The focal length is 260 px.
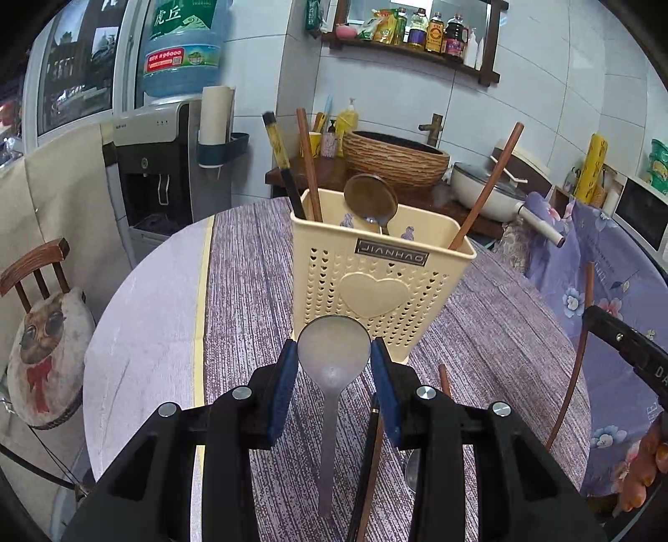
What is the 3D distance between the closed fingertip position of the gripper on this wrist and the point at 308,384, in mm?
129

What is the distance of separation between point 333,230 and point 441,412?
132 millimetres

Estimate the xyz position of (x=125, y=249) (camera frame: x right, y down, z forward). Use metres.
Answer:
(-0.777, -0.114, 0.711)

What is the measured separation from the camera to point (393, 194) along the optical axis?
19.5 centimetres

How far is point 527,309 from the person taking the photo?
38.0 cm

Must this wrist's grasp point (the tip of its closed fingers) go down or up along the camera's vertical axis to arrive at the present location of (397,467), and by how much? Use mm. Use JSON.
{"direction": "down", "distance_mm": 132}

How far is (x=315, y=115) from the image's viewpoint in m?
0.975

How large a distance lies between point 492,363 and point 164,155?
837mm

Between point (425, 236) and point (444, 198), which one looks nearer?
point (425, 236)

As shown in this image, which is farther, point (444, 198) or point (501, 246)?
point (444, 198)

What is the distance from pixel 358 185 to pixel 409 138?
3.268 feet

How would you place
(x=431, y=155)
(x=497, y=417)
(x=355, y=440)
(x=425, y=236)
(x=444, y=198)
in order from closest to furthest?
(x=497, y=417) < (x=355, y=440) < (x=425, y=236) < (x=431, y=155) < (x=444, y=198)

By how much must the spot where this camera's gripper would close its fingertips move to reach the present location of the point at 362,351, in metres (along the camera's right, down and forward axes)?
(0.013, -0.002, -0.018)

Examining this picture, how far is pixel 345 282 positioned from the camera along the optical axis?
0.647 feet

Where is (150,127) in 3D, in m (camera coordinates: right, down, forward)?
(-0.489, -0.405, 0.458)

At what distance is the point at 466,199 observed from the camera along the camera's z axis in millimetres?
704

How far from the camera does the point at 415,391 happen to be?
7.6 centimetres

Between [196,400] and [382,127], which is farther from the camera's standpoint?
[382,127]

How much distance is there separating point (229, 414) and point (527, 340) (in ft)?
1.400

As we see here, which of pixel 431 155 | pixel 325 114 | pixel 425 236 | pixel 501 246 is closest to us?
pixel 425 236

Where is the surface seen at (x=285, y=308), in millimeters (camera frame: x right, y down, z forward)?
(-61, 35, 309)

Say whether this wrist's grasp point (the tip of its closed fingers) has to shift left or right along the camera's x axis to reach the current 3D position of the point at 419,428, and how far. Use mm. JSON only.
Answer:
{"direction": "right", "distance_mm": 26}

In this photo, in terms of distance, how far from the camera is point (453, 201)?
77.1 cm

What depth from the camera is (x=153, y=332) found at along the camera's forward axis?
0.793 feet

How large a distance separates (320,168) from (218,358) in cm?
75.5

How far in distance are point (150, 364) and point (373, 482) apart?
0.248 metres

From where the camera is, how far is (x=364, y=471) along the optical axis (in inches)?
6.75
